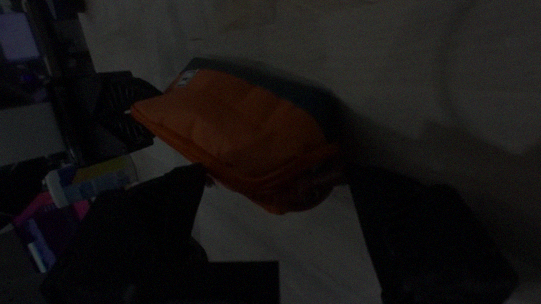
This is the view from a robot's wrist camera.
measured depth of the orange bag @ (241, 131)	0.199 m.
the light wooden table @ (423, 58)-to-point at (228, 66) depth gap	0.143 m.
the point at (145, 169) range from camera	0.823 m.
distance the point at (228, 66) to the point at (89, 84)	0.148 m.
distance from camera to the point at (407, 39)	0.161 m.
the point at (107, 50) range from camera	0.749 m.
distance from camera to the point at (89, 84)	0.318 m.
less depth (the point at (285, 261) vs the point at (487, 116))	The point at (487, 116).
